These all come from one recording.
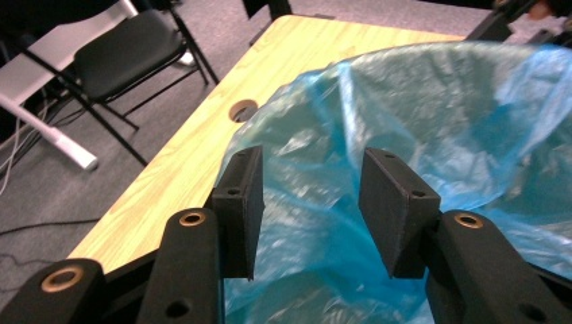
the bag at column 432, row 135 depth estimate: 0.175 m.
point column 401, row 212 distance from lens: 0.077 m.
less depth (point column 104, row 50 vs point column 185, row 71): Point column 104, row 50.
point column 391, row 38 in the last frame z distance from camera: 0.478 m.
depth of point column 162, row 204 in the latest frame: 0.403 m.
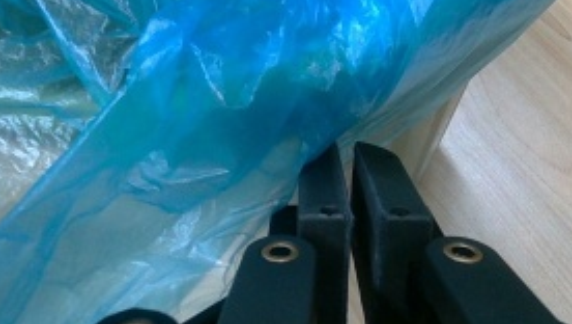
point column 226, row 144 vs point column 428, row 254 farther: Point column 226, row 144.
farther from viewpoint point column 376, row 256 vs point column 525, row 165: Point column 525, row 165.
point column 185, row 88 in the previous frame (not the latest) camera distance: 1.524 m.
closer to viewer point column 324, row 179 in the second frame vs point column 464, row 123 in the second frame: Point column 324, row 179 in the second frame.
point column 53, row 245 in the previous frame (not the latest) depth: 1.188 m.
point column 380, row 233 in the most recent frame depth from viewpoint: 0.076 m.
